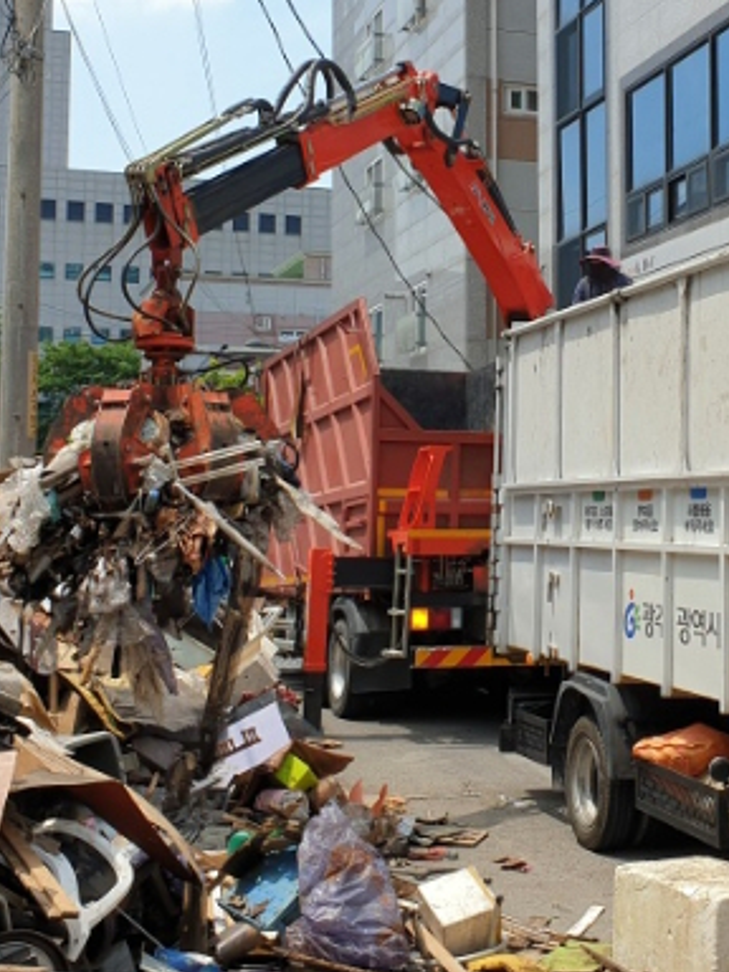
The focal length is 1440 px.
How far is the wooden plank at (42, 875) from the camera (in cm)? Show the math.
Edge pixels: (4, 820), (76, 918)
True size ~ 41.9 cm
Size in pixels = sqrt((76 - 4)**2 + (918 - 820)**2) = 122 px
Depth = focal length * true size / size in pixels = 1440 * 41.9 / 122 = 494.6 cm
